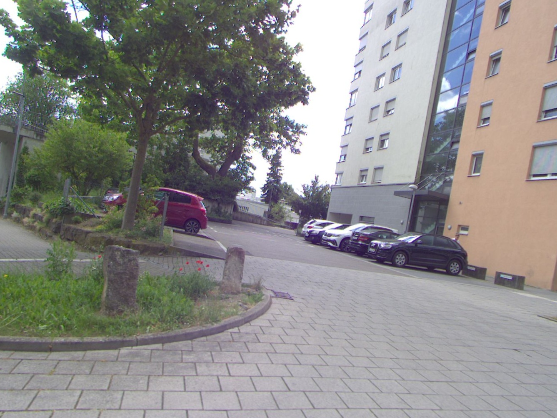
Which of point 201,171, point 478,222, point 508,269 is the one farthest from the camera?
point 201,171

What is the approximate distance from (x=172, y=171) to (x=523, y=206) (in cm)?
2559

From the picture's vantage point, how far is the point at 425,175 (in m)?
28.4

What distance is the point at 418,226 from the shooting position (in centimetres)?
3059

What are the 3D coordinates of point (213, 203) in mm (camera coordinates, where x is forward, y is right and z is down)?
(32208, -5167, -396)

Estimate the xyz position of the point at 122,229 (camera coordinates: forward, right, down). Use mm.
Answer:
(11255, -4321, 530)

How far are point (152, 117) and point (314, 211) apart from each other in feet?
118

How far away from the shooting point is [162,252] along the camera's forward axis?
9995 millimetres

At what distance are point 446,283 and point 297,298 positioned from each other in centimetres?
813

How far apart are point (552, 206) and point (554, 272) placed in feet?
9.17

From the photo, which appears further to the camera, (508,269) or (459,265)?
(508,269)

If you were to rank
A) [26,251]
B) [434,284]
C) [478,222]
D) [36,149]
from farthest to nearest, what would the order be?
[36,149] → [478,222] → [434,284] → [26,251]

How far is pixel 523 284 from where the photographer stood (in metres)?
15.8

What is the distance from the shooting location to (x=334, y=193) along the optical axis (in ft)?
139

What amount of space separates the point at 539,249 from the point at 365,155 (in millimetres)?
20117

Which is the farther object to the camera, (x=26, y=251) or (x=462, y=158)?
(x=462, y=158)

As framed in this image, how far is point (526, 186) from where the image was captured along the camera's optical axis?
19.9 m

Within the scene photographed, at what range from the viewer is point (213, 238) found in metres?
15.6

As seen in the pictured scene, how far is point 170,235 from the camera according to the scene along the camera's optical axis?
11.7 meters

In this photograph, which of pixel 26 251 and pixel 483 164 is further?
pixel 483 164

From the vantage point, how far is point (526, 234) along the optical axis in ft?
63.3

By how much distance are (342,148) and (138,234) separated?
34.3 metres

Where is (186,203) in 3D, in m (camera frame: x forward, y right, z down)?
(14.97, -3.36, -0.17)
